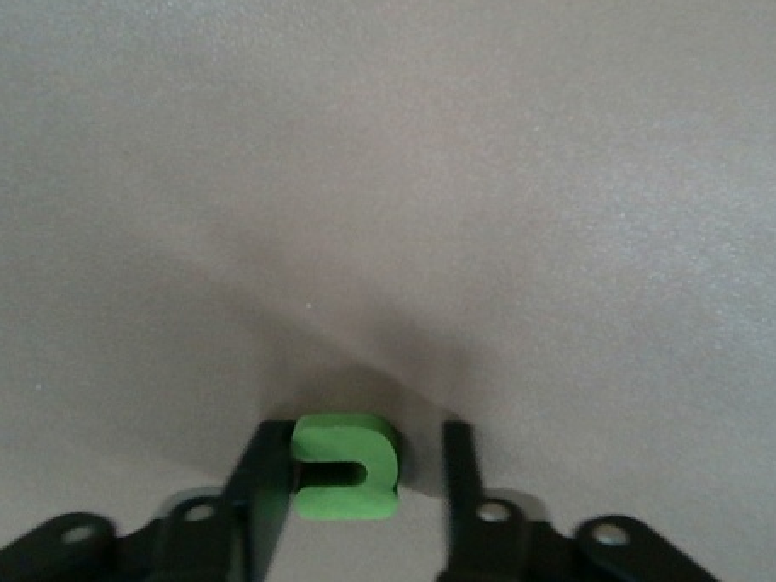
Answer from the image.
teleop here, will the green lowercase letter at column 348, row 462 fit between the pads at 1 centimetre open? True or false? False
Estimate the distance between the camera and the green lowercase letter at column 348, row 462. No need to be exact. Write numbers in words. Fifteen centimetres
